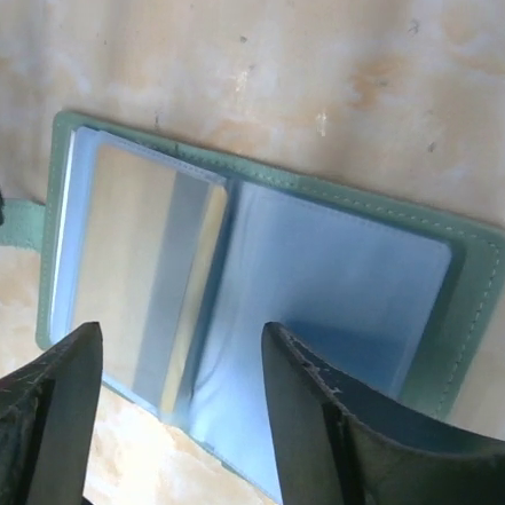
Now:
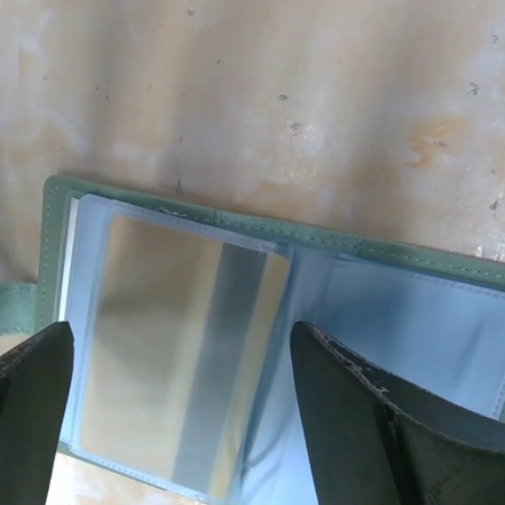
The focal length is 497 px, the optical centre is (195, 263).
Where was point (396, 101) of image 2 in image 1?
[342, 40]
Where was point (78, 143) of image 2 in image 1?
[82, 84]
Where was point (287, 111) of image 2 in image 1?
[247, 52]
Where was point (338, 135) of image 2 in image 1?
[289, 75]
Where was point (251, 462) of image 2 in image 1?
[198, 385]
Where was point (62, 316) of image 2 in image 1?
[61, 234]
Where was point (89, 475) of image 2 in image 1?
hidden
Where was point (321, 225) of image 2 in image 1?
[271, 162]
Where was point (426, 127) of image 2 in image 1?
[368, 66]
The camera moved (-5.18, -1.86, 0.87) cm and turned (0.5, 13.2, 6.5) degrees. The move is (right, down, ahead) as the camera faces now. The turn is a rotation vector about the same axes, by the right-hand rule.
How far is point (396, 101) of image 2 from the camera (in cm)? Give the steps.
In image 1: (342, 40)
Lens distortion: small
With the camera's turn undone = (342, 40) rotated by (-0.5, -13.2, -6.5) degrees = (199, 44)
Disparity in x = 199 - 396 = -197 px
Pixels from centre = 199 - 195 = 4 px
Depth = (focal length * move right - pixels from centre * move ahead) / disparity = (497 * (-5.18) - 4 * 0.87) / (-197) = (-2574.46 - 3.48) / (-197) = -2577.94 / (-197) = 13.1 cm
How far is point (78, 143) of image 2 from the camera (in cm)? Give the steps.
In image 1: (82, 84)
Lens distortion: small
With the camera's turn undone = (82, 84) rotated by (-0.5, -13.2, -6.5) degrees = (-69, 95)
Disparity in x = -69 - 78 = -147 px
Pixels from centre = -69 - 195 = -264 px
Depth = (focal length * move right - pixels from centre * move ahead) / disparity = (497 * (-5.18) - (-264) * 0.87) / (-147) = (-2574.46 - (-229.68)) / (-147) = -2344.78 / (-147) = 16.0 cm
